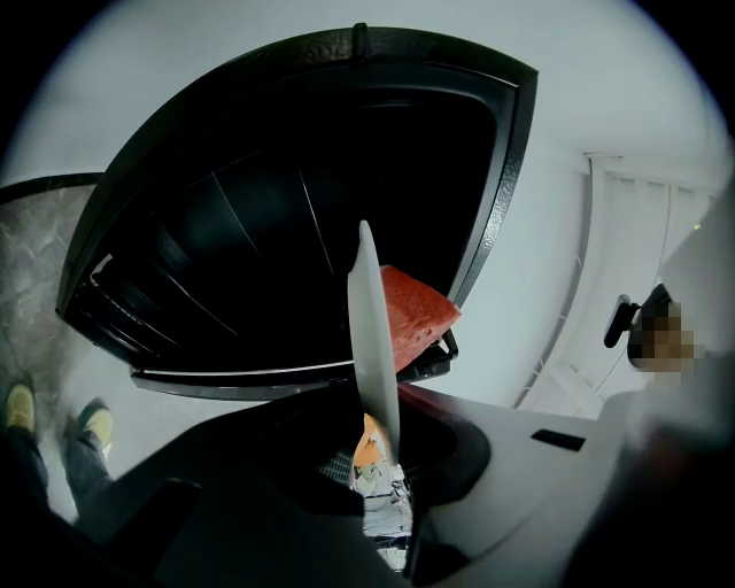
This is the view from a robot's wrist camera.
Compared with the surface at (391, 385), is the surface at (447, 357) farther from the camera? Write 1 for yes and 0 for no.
1
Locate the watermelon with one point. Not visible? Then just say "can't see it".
(416, 316)
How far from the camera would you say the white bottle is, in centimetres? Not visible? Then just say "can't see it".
can't see it
